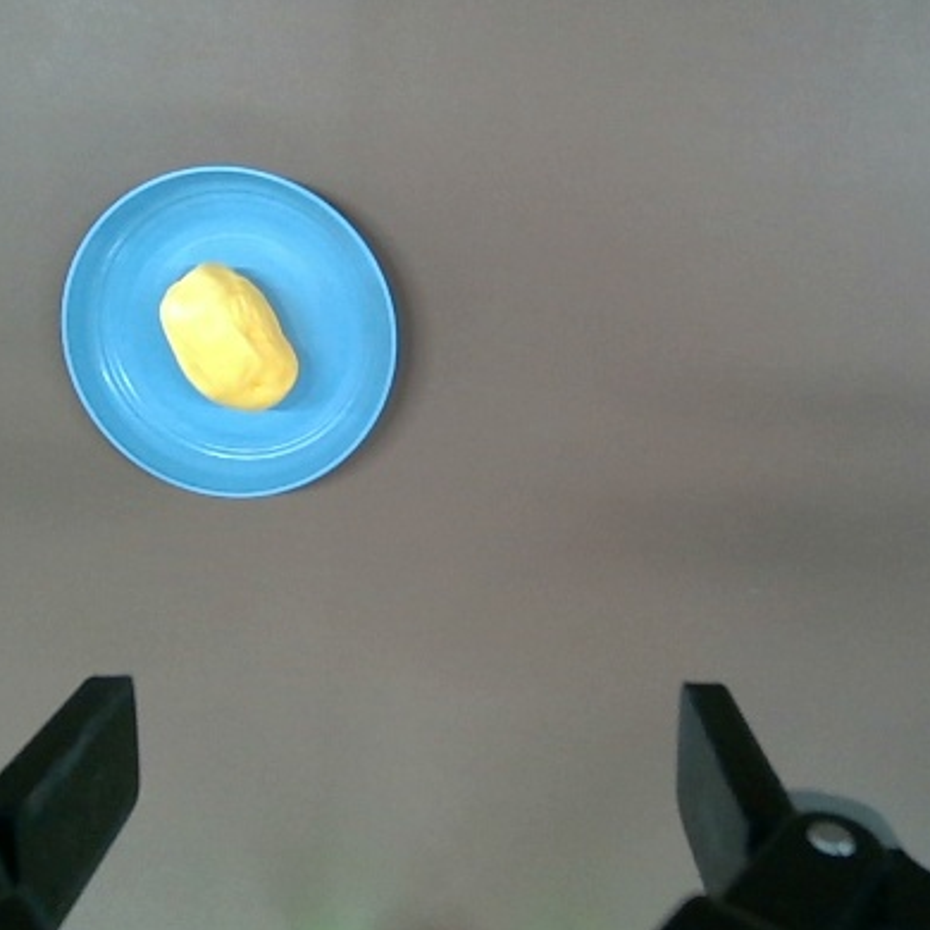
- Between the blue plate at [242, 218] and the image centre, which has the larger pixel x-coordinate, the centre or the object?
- the centre
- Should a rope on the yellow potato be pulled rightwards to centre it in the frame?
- yes
